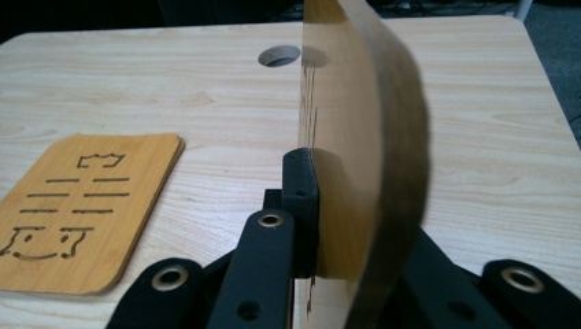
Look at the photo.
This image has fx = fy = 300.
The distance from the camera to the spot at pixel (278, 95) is 11.5 inches.
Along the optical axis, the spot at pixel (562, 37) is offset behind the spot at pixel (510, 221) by 45.5 inches.
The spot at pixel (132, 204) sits 8.7 inches from the camera.
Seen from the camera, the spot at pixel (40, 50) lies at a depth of 19.2 inches.
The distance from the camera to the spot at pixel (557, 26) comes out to 54.8 inches.
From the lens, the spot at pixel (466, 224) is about 6.9 inches away.
